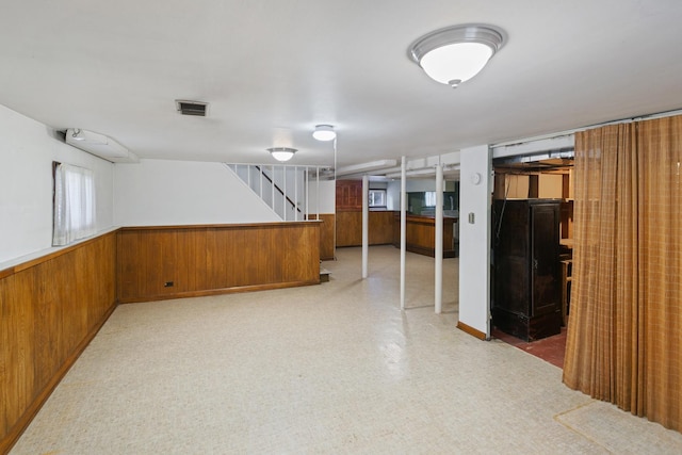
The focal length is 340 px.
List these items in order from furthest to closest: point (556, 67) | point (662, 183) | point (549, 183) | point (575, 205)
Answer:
point (549, 183), point (575, 205), point (662, 183), point (556, 67)

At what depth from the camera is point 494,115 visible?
7.85 feet

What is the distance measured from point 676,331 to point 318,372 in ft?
8.36

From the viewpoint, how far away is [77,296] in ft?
10.7

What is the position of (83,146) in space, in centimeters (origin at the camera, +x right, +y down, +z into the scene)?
(-261, -82, 340)

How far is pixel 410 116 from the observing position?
2.49 m

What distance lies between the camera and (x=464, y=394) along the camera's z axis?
2.57 metres

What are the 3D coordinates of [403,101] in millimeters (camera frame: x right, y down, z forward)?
(395, -796, 2127)

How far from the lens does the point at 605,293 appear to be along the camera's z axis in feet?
8.13

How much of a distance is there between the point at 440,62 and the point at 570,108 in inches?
55.5

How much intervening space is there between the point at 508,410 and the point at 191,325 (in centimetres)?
340

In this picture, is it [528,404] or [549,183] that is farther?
[549,183]

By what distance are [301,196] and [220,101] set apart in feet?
16.8

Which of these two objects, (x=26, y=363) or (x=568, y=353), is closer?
(x=26, y=363)

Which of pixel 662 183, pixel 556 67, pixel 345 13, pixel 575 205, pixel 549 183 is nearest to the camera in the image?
pixel 345 13

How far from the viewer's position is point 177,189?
5383mm

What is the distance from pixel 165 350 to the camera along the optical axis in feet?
11.0

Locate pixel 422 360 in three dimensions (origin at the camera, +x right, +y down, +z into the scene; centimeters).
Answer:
(76, 124, 314)

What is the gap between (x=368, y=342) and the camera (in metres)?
3.54

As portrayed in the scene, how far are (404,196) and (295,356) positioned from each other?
255cm

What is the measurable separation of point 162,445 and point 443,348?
2.52 metres

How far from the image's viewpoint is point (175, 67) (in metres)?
1.58

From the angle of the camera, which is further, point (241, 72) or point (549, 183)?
point (549, 183)
